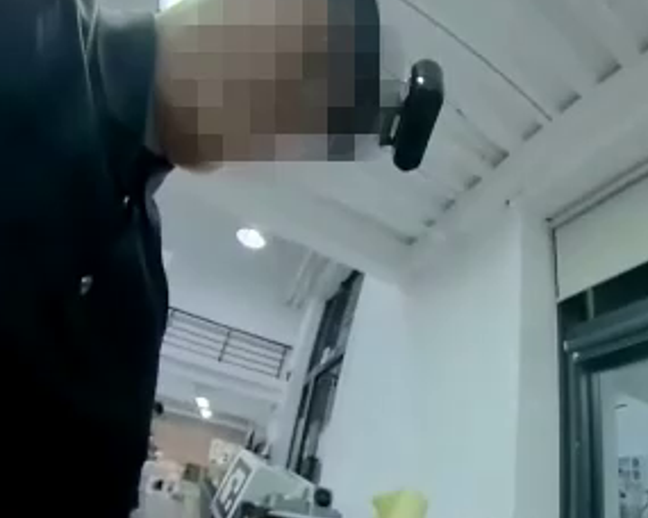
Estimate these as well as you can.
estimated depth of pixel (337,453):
2.6 metres
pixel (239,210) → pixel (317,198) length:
0.5 metres
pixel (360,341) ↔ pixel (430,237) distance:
1.3 metres
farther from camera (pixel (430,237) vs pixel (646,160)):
pixel (430,237)
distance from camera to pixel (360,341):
3.1 metres
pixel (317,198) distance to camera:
2.6 metres
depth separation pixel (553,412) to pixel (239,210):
1.5 metres
